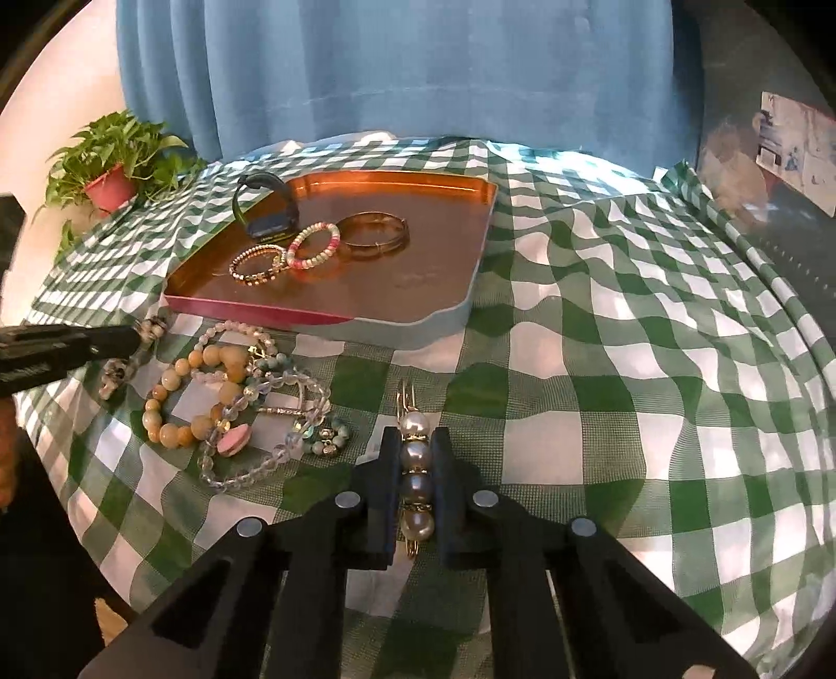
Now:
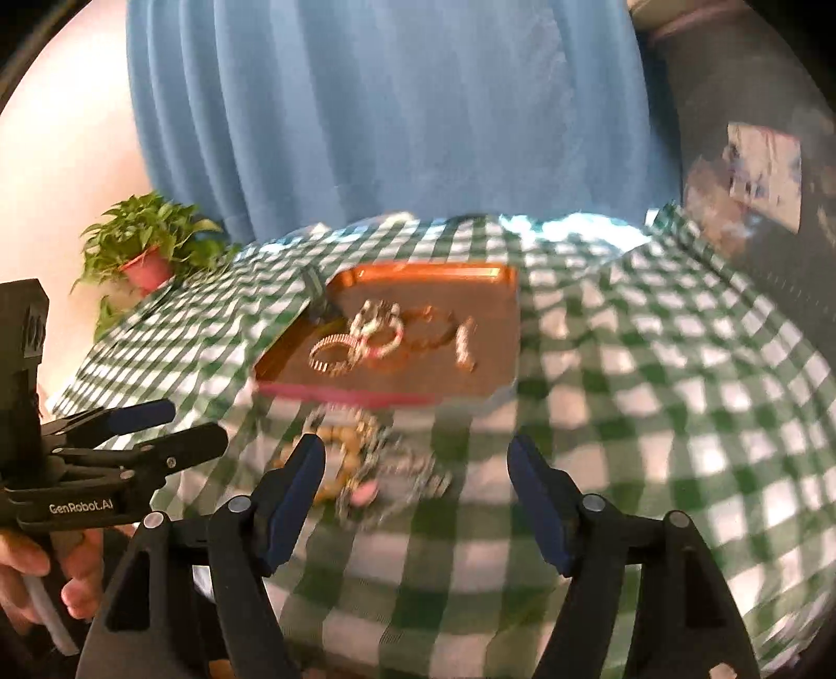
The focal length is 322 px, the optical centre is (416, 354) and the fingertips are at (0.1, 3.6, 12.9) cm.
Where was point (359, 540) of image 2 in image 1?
[217, 502]
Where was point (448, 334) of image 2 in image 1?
[395, 243]
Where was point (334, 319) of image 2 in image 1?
[276, 231]
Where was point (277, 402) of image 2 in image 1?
[180, 319]
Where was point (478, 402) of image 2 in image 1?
[406, 327]
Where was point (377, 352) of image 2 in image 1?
[304, 263]
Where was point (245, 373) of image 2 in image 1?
[162, 287]
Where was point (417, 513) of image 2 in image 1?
[296, 474]
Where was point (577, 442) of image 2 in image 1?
[547, 400]
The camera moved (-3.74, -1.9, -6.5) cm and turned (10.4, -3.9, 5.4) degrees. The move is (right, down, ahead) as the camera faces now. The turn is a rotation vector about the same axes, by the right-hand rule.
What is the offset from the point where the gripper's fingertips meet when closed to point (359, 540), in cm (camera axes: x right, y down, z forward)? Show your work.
Match in image 1: (217, 502)
Lens distortion: too large to triangulate
Depth ≈ 16.5 cm
Right of the camera ≈ -3.3 cm
Down from the camera ≈ 11.0 cm
Offset = (right, down, depth) − fingertips = (-3.3, 11.0, 16.5) − (0.1, 3.6, 12.9) = (-3.4, 7.4, 3.6) cm
Is that point where the fingertips would close? no
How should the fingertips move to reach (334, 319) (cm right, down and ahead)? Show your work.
Match in image 1: (276, 231)
Lens distortion: too large to triangulate
Depth ≈ 35.6 cm
Right of the camera ≈ -9.3 cm
Down from the camera ≈ -4.0 cm
Offset = (right, down, depth) − fingertips = (-9.3, -4.0, 35.6) − (0.1, 3.6, 12.9) = (-9.4, -7.6, 22.7) cm
Is that point where the fingertips would close? no
